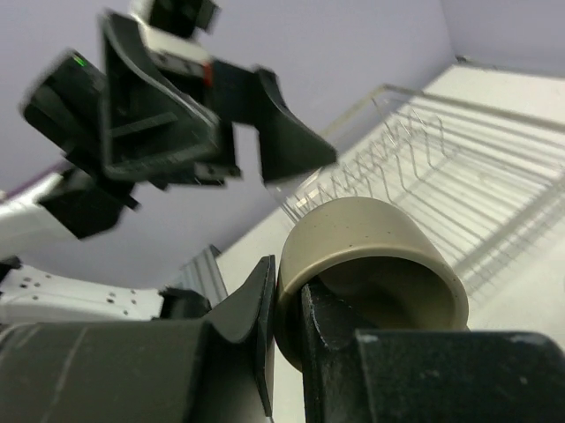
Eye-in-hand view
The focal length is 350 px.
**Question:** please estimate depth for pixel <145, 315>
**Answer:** approximately 0.465 m

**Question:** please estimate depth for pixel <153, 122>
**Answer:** approximately 0.188 m

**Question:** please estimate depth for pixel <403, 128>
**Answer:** approximately 0.718 m

